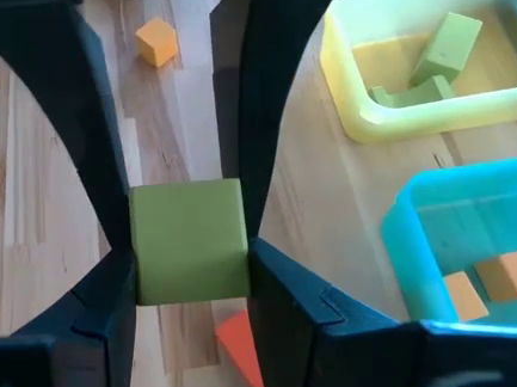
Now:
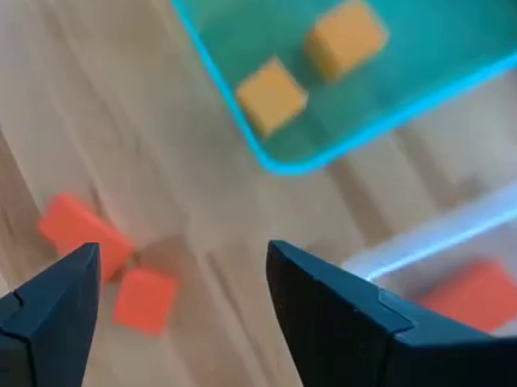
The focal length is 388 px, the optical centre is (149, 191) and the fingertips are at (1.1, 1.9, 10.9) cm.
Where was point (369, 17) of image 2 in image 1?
out of view
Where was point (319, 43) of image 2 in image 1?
[501, 270]
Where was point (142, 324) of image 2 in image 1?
out of view
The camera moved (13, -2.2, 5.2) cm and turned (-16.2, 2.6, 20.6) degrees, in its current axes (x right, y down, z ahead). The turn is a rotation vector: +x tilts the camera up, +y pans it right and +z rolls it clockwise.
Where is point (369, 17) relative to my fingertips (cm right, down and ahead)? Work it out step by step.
Match in image 1: out of view, so can't triangulate
Depth by eye: about 20.9 cm
Right of the camera: about 12.0 cm
Down from the camera: about -9.5 cm
From the fingertips = (right, down, depth) - fingertips = (12.0, -9.5, 20.9) - (1.1, 1.9, 10.9) = (10.9, -11.4, 10.0) cm
Between the fingers? no
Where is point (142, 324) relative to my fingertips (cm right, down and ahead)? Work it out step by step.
Match in image 1: out of view, so can't triangulate
Depth by eye: about 22.4 cm
Right of the camera = (x - centre x) * depth / focal length = (142 - 149) * 22.4 / 388 = -0.4 cm
Down from the camera = (y - centre y) * depth / focal length = (324 - 191) * 22.4 / 388 = 7.7 cm
From the fingertips = (right, down, depth) - fingertips = (-0.4, 7.7, 22.4) - (1.1, 1.9, 10.9) = (-1.5, 5.8, 11.5) cm
Between the fingers? no
